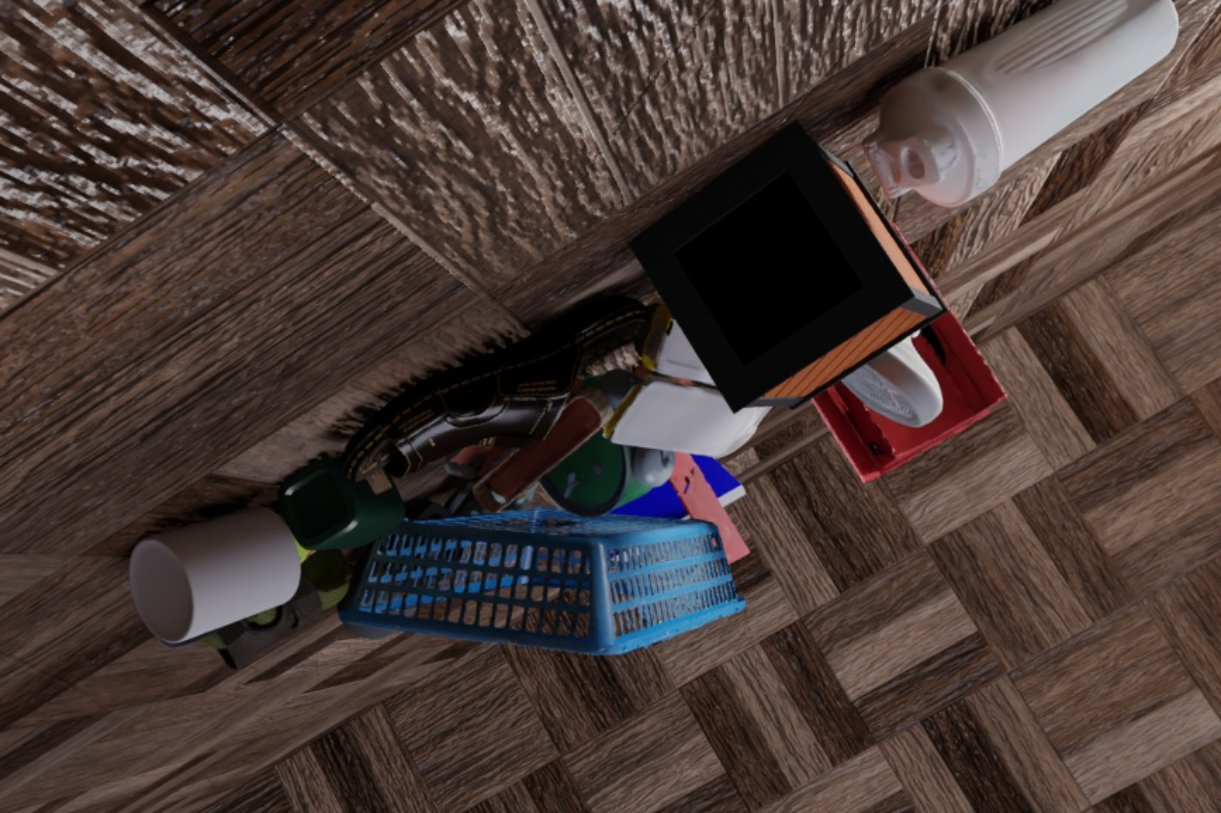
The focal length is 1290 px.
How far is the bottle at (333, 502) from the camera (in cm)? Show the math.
Opposite edges: (276, 504), (404, 504)
True span across the view ≈ 10.2 cm
Span in pixels = 404 - 276 = 128 px
Depth = focal length * true span / span in pixels = 1290 * 10.2 / 128 = 102.8 cm
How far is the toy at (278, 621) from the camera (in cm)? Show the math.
Opposite edges: (222, 660), (352, 558)
True span across the view ≈ 14.5 cm
Span in pixels = sqrt((352 - 222)^2 + (660 - 558)^2) = 165 px
Depth = focal length * true span / span in pixels = 1290 * 14.5 / 165 = 113.4 cm
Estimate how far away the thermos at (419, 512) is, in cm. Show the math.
Opposite edges: (441, 495), (364, 639)
True span across the view ≈ 17.3 cm
Span in pixels = sqrt((441 - 364)^2 + (639 - 495)^2) = 163 px
Depth = focal length * true span / span in pixels = 1290 * 17.3 / 163 = 136.9 cm
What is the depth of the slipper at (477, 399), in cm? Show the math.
Opposite edges: (342, 469), (651, 321)
True span across the view ≈ 25.6 cm
Span in pixels = sqrt((651 - 342)^2 + (469 - 321)^2) = 343 px
Depth = focal length * true span / span in pixels = 1290 * 25.6 / 343 = 96.3 cm
